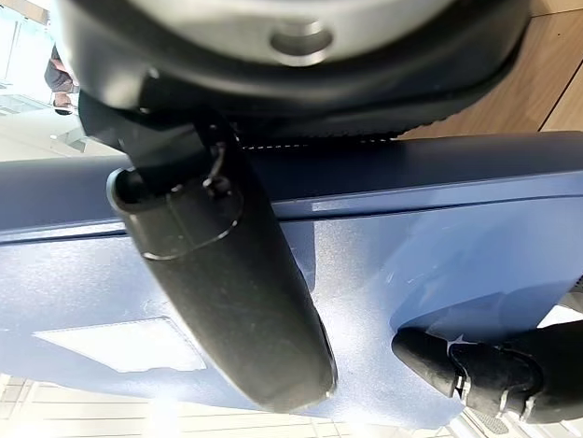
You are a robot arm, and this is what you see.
More than 0.2 metres between the camera and the spot at (x=580, y=367)? Format: JSON
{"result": false}
For the log: distance between the spot at (x=228, y=310) and the spot at (x=277, y=340)? [metres] Format: JSON
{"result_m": 0.016}
Looking at this photo, what's the depth of the spot at (x=132, y=364)? [metres] Format: JSON
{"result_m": 0.151}
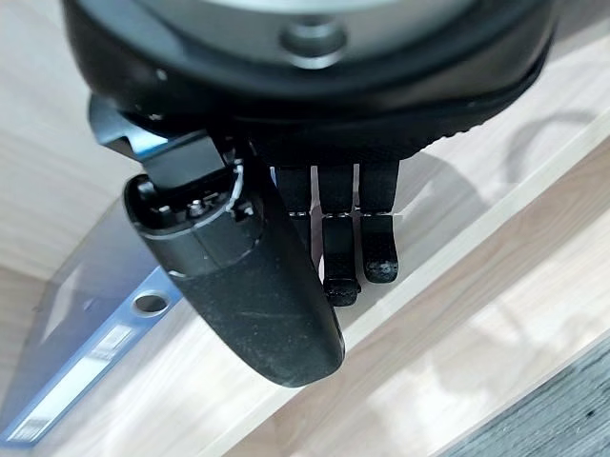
More than 0.12 metres between the camera and the spot at (x=228, y=344)? Format: JSON
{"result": false}
For the log: distance between the spot at (x=228, y=344) and the spot at (x=572, y=160)? [metres] Format: JSON
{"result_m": 0.154}
Looking at this photo, what's the depth of the spot at (x=572, y=160)? [metres] Format: JSON
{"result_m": 0.121}
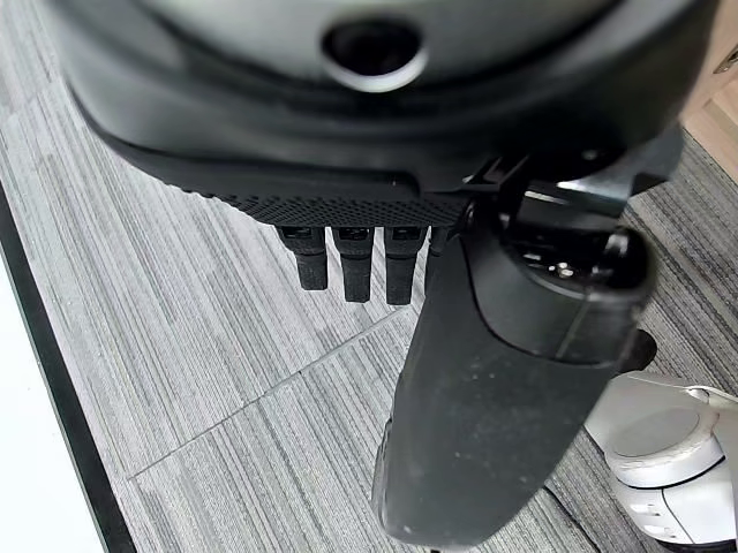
More than 0.3 metres between the camera and the spot at (x=290, y=351)? Format: JSON
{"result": true}
For the log: distance between the spot at (x=370, y=442) and the spot at (x=290, y=351)? [metres] Format: JSON
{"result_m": 0.208}
Looking at this photo, what's the depth of the spot at (x=639, y=477)? [metres] Format: JSON
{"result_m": 0.262}
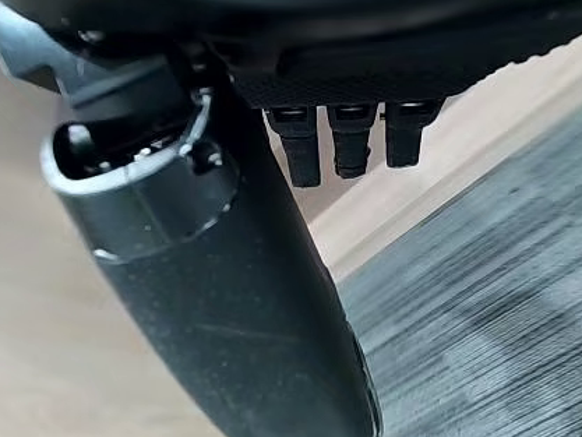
More than 0.3 metres between the camera and the spot at (x=409, y=296)? Format: JSON
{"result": true}
For the log: distance between the spot at (x=203, y=400) and the spot at (x=299, y=335)? [metres] Format: JSON
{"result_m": 0.022}
Looking at this photo, what's the depth of the spot at (x=567, y=416)? [metres] Format: JSON
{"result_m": 0.511}
